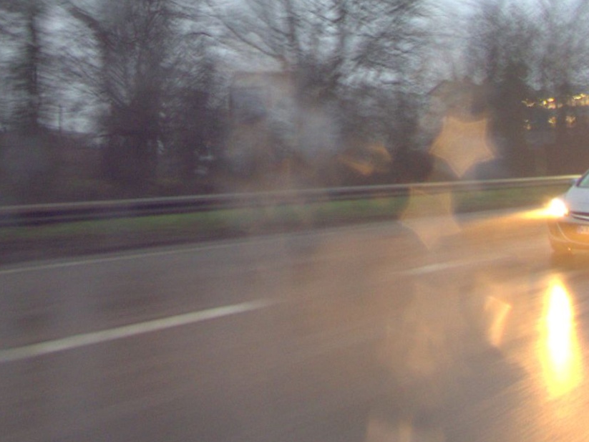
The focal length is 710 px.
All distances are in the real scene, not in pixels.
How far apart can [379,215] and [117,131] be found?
21.7 ft

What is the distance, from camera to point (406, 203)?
20.0m

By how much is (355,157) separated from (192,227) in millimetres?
13414

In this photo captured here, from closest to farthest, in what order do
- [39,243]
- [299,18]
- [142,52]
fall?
[39,243]
[142,52]
[299,18]

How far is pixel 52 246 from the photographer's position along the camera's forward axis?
1035 centimetres

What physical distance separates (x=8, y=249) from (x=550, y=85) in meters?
32.7

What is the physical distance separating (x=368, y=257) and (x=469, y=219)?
689cm

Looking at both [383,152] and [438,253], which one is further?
[383,152]

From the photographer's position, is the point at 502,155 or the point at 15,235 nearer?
the point at 15,235

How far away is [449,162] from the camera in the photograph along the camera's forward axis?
28494 mm

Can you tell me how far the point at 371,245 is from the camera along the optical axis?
12034 millimetres

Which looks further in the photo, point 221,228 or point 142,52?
point 142,52

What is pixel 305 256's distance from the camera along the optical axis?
34.6ft

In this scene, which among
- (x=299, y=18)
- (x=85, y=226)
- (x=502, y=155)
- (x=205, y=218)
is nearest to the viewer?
(x=85, y=226)

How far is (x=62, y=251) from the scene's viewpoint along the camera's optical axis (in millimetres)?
10235

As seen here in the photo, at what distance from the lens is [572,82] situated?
38946 millimetres

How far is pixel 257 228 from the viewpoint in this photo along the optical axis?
13.7m

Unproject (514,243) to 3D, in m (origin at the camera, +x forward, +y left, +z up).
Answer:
(12.82, -3.51, -0.30)

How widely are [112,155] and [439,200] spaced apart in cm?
963

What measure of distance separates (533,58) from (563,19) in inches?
94.4

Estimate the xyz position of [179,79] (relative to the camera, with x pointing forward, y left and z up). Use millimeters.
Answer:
(20105, 3270, 3920)

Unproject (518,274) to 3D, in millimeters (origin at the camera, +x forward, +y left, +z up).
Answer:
(9505, -2628, -578)

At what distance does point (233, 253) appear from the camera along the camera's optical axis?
1078cm
